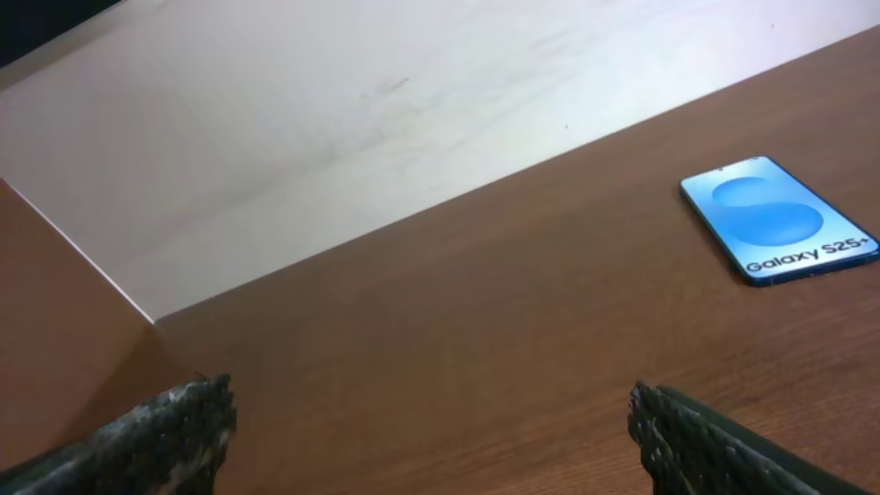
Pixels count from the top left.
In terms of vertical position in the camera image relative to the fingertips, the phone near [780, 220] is further up.
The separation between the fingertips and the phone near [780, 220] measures 35 cm.
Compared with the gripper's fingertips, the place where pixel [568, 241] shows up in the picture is higher.
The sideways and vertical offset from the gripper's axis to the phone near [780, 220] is 25 cm right and 5 cm down.
